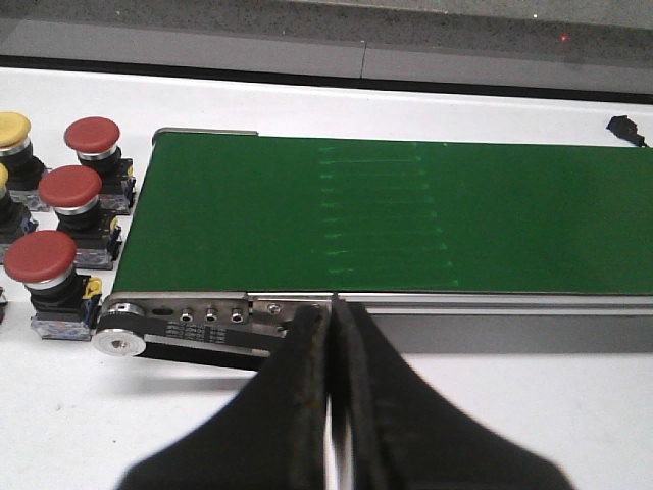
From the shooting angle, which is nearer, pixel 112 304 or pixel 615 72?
pixel 112 304

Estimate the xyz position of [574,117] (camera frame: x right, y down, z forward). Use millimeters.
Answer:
(280, -118, 571)

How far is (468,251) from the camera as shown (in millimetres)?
325

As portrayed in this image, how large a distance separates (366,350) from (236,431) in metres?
0.034

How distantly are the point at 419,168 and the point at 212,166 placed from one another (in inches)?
6.08

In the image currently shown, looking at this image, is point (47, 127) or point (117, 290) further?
point (47, 127)

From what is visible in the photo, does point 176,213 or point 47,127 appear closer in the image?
point 176,213

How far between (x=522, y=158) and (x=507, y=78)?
22.1cm

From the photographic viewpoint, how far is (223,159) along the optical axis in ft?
1.211

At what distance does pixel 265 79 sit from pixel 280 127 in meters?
0.090

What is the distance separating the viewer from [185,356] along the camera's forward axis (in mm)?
293

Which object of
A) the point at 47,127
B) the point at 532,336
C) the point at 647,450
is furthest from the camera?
the point at 47,127

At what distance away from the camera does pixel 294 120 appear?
523 mm

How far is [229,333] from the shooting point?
0.942ft

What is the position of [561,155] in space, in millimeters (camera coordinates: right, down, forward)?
(189, -54, 407)

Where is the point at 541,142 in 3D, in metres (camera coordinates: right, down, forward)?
(0.226, -0.085, 0.534)

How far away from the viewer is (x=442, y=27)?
524 mm

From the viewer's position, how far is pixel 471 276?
312 millimetres

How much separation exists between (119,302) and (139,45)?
1.171 feet

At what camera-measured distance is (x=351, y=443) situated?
3.35 inches

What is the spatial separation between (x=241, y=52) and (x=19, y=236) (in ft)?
0.979

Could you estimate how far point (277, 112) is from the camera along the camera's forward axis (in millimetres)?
530

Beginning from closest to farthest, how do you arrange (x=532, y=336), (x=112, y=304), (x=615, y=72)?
(x=112, y=304) < (x=532, y=336) < (x=615, y=72)
